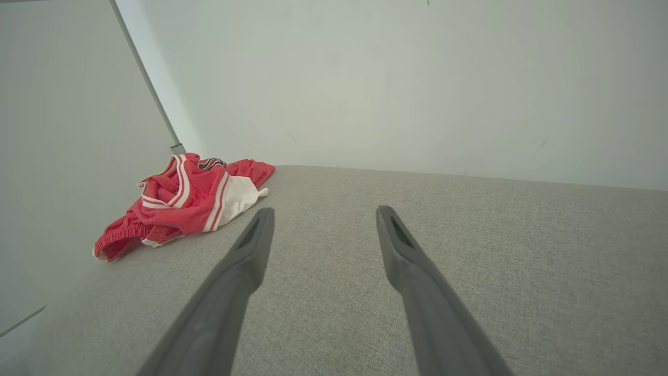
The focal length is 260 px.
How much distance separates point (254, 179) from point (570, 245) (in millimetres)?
443

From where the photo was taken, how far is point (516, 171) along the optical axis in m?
0.464

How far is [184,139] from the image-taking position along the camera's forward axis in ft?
3.392

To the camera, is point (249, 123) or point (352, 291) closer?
point (352, 291)

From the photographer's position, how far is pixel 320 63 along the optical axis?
0.588m

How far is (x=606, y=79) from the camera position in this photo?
34.2cm

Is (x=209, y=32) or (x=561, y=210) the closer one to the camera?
(x=561, y=210)

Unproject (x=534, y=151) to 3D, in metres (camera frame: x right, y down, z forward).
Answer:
(0.342, -0.098, 0.434)

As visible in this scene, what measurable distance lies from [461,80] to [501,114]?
0.092m

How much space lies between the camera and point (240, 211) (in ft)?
1.281

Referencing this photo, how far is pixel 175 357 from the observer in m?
0.054

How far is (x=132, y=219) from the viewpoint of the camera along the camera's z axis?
0.382 m

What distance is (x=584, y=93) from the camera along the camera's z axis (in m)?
0.364

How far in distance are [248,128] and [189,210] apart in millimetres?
568

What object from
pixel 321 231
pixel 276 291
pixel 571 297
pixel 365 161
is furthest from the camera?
pixel 365 161

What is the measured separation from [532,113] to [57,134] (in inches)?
47.91

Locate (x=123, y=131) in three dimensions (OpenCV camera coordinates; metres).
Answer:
(-0.745, -0.268, 0.864)

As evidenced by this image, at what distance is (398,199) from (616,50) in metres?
0.365

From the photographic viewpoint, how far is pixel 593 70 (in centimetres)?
34.6

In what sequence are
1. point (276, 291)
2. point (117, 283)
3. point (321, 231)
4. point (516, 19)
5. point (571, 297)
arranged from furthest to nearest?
1. point (516, 19)
2. point (117, 283)
3. point (321, 231)
4. point (276, 291)
5. point (571, 297)

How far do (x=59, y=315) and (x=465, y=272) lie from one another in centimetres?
48.6

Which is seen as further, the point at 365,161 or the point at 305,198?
the point at 365,161

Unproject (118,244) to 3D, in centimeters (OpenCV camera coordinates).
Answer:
(-32.8, 5.4, 37.3)
